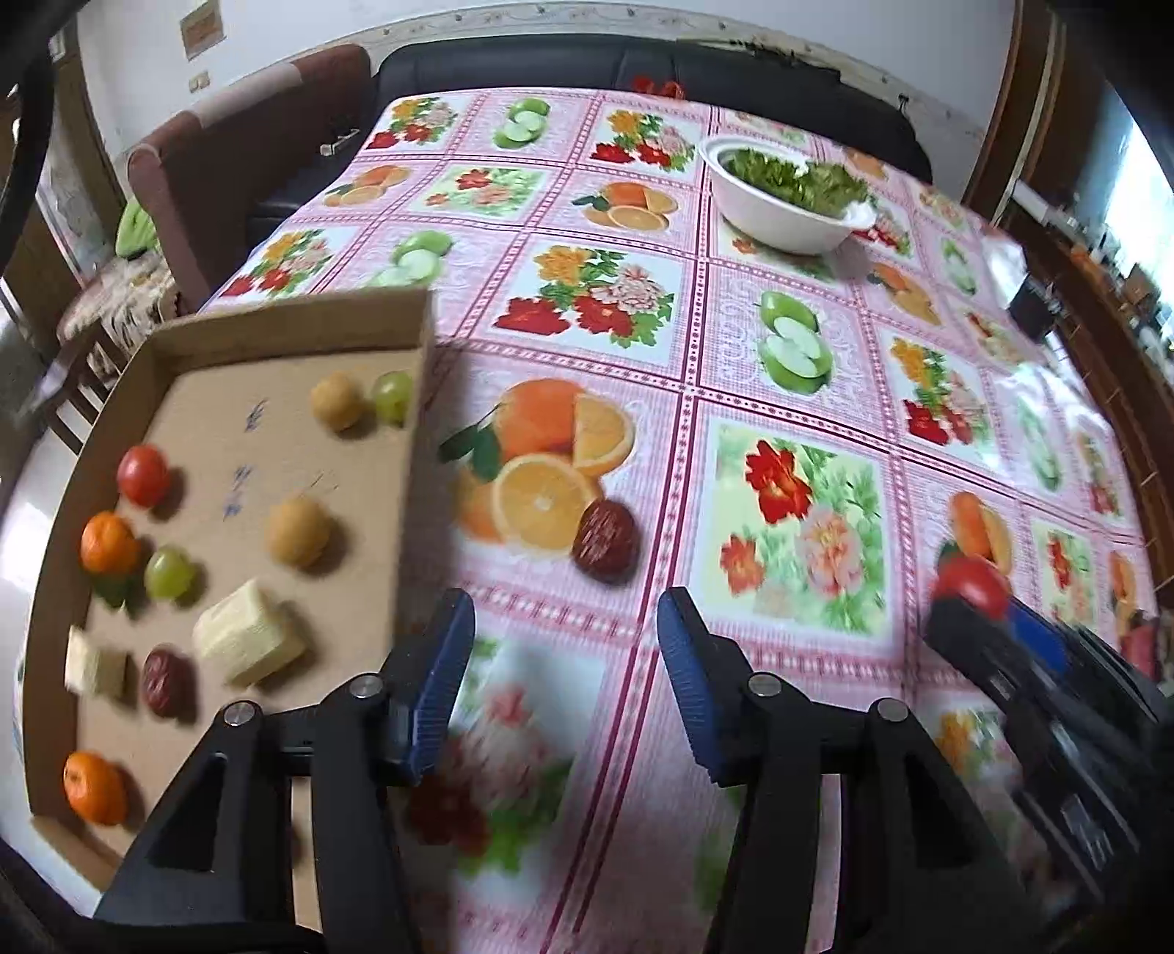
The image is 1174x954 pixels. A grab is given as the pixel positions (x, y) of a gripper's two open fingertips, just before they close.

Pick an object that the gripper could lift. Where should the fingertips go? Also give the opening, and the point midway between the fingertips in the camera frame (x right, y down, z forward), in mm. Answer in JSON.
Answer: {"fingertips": [[313, 438], [365, 382]], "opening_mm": 38, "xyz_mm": [-104, -34, 190]}

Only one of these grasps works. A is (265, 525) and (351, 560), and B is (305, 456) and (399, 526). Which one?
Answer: A

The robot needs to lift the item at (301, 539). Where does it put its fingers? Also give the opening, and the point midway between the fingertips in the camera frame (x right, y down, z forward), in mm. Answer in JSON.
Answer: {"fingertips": [[265, 504], [354, 584]], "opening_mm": 61, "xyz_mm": [-103, 24, 156]}

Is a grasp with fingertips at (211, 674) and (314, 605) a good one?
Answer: Yes

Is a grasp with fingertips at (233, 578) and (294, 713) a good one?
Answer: Yes

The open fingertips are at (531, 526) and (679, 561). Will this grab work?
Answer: Yes

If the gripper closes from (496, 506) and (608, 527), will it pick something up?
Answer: No

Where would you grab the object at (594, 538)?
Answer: [[548, 531], [662, 558]]

